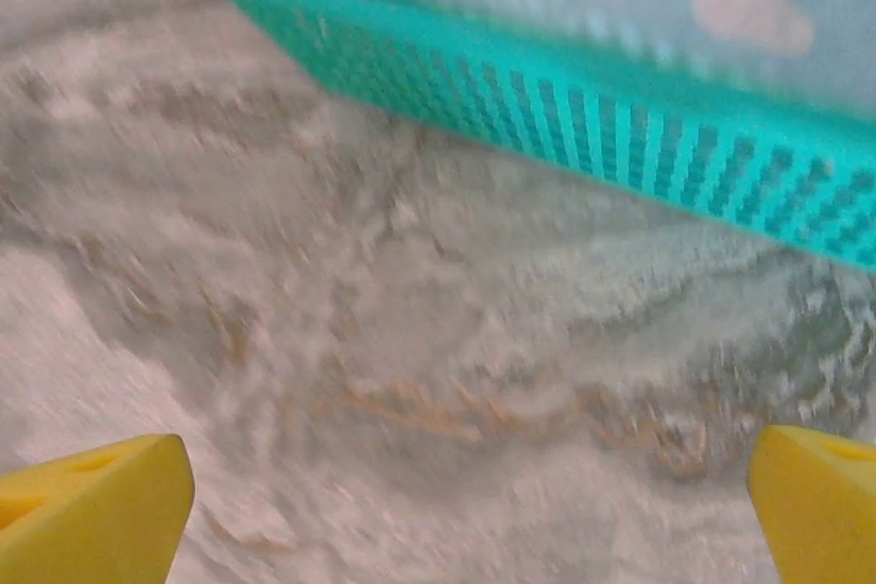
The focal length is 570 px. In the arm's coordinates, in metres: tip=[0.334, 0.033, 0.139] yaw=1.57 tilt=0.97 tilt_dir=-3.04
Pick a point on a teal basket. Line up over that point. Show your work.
Teal basket: at (820, 179)
Spot straight below the gripper: (526, 515)
Error right in the picture ≈ 0.096 m
Error up in the picture ≈ 0.078 m
Picture right, in the arm's axes = (cos(yaw), sin(yaw)) = (cos(1.57), sin(1.57)) = (0.001, 1.000)
Picture up, in the arm's axes = (-sin(yaw), cos(yaw)) = (-1.000, 0.001)
Move = error right × picture right + error up × picture up = 0.096 × (0.001, 1.000) + 0.078 × (-1.000, 0.001) = (-0.078, 0.096) m
Target = tip + move = (0.334, 0.033) + (-0.078, 0.096) = (0.256, 0.129) m
Length of the move = √((-0.078)² + 0.096²) = 0.124 m
Already lined up (within 0.02 m)? 0.124 ≥ 0.02, so no
